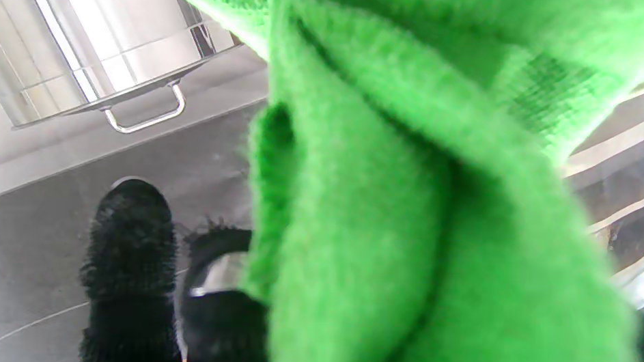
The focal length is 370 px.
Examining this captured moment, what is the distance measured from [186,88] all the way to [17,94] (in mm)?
178

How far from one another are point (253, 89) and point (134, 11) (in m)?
0.142

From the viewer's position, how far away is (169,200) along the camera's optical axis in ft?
1.516

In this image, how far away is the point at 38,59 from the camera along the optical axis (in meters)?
0.396

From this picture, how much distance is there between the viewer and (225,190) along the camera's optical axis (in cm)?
47.1

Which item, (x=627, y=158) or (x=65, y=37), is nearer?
(x=65, y=37)

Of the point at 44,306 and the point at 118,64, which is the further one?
the point at 44,306

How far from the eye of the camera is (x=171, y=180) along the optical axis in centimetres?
45.6

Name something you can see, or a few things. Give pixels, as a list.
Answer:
- towel (404, 230)

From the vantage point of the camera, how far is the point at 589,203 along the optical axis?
671 millimetres

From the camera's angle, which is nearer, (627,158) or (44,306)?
(44,306)

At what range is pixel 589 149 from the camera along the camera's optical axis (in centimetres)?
62.7

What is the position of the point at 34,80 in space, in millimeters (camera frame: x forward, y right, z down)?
(401, -308, -107)

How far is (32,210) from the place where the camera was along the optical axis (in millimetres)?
438

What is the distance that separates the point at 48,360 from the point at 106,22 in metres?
0.460

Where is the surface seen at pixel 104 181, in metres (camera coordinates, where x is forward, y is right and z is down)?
(0.443, -0.260, 0.001)

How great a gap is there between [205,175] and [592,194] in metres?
0.660

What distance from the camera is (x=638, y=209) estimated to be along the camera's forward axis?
2.346ft
